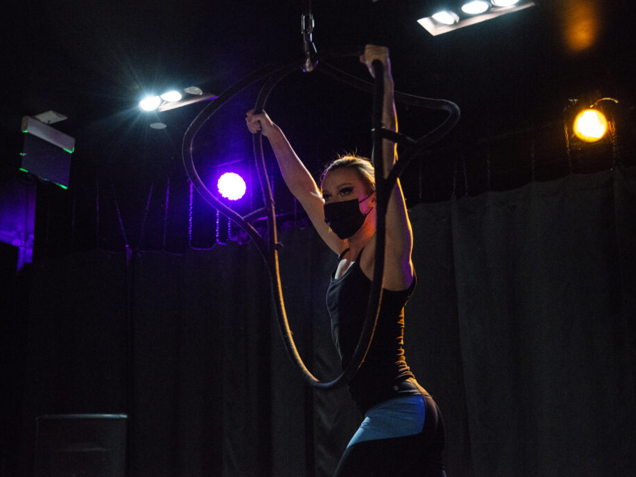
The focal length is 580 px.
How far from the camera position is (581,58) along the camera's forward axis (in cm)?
362

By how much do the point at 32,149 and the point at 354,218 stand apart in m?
3.39

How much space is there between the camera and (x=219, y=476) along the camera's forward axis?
15.1 ft

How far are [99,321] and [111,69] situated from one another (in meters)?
2.36

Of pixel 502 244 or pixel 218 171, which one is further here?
pixel 218 171

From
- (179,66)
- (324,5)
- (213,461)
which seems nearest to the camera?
(324,5)

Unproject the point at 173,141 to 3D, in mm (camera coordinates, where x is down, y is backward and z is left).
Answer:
(-807, -4784, 1202)

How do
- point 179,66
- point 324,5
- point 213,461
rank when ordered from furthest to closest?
1. point 213,461
2. point 179,66
3. point 324,5

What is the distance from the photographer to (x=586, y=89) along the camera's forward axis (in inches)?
153

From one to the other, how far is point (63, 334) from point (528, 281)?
391cm

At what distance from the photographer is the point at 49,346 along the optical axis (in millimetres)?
5103

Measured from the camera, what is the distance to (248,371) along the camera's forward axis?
4501 millimetres

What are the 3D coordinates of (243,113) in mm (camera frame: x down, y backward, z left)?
(-944, -4356, 559)

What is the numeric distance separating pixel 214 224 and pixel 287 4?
8.30 feet

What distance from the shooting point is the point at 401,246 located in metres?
1.68

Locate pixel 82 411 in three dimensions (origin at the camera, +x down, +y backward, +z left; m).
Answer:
(1.48, -4.92, 2.02)

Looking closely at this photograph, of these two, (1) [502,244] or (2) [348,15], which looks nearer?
(2) [348,15]

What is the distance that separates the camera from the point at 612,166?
11.8 feet

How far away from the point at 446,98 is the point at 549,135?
729 mm

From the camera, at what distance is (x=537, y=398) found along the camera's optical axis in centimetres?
340

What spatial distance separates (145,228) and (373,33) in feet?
9.84

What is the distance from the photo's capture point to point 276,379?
429cm
